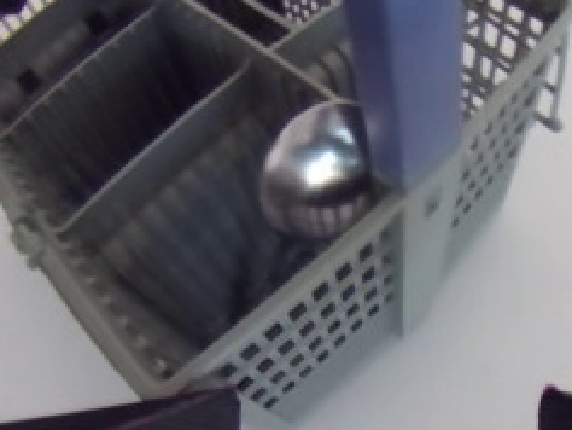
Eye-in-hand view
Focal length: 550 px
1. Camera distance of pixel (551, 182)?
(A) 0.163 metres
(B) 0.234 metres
(B)
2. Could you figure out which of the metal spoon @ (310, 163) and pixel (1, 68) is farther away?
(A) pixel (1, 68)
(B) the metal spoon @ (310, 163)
(A)
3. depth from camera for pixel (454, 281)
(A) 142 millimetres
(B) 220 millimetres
(B)
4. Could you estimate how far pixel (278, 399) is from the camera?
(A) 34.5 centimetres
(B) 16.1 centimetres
(B)
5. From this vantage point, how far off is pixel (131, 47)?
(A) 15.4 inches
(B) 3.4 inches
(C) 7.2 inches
(C)
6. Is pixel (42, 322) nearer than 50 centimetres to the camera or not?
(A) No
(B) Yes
(B)
